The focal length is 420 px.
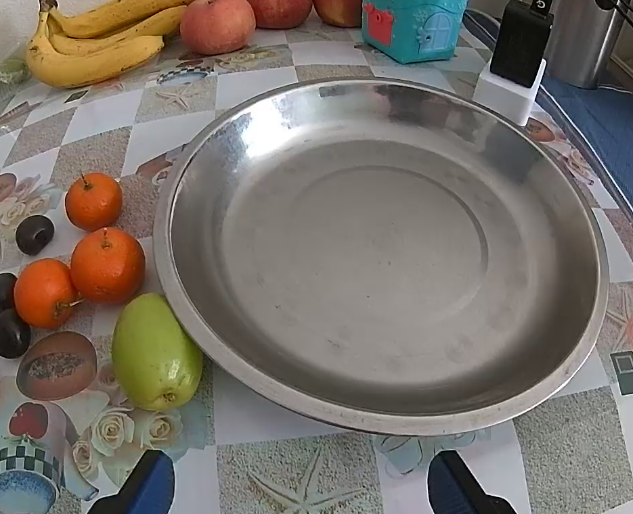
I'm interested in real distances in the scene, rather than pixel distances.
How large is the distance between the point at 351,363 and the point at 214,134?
0.502 ft

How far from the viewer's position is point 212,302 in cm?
18.1

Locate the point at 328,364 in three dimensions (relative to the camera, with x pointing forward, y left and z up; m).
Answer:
(0.178, -0.005, -0.047)

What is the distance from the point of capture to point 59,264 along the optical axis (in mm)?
186

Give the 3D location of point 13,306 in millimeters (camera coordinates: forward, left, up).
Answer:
(191, 172, -19)

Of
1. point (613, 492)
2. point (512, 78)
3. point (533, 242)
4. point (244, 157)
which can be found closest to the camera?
point (613, 492)

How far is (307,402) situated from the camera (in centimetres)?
13.8

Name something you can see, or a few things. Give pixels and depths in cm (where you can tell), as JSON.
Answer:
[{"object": "large steel dish", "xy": [558, 356], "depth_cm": 15.4}, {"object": "teal toy box", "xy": [411, 12], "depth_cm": 31.2}, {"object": "steel flask", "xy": [577, 30]}, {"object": "charger block", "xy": [516, 58], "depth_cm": 27.9}]

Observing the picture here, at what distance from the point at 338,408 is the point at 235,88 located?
0.922 feet

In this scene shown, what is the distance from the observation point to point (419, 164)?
265mm

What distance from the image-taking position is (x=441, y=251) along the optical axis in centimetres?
22.0

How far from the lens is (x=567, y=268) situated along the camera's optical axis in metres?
0.197

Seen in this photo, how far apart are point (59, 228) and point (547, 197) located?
0.313 metres

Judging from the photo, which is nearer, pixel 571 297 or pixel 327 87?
pixel 571 297

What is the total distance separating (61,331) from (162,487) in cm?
14.3

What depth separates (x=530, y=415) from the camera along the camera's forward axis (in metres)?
0.164

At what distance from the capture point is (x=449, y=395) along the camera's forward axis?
0.540 ft

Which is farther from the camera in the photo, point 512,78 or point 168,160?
point 512,78
